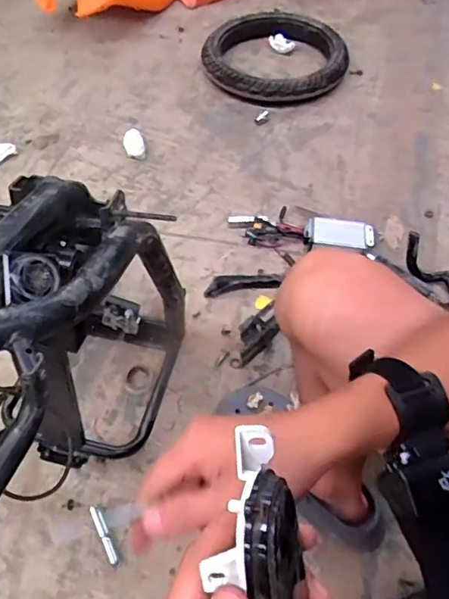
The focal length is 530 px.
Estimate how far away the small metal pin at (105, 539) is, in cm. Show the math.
Opposite edges: (98, 505), (118, 566)
True size ≈ 8.7 cm
Size in the image = sqrt((118 - 98)^2 + (566 - 505)^2) = 64 px
Distance = focal length * true size / size in the image = 530 * 8.7 / 64 = 72.0 cm
